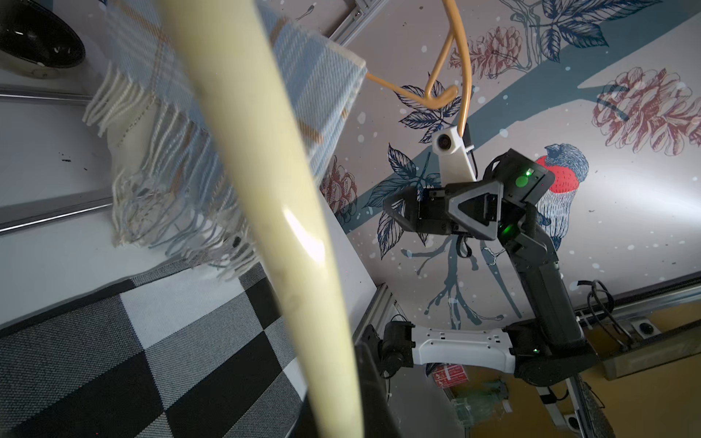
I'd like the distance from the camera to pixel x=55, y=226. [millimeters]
Around 301 millimeters.
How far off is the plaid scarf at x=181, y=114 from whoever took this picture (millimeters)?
Around 286 millimeters.
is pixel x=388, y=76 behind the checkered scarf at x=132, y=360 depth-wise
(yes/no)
Yes.
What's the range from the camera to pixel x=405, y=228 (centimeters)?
Around 37.1 centimeters.
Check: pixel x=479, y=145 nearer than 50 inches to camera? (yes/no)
Yes.
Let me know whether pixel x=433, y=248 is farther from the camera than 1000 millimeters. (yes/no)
No.
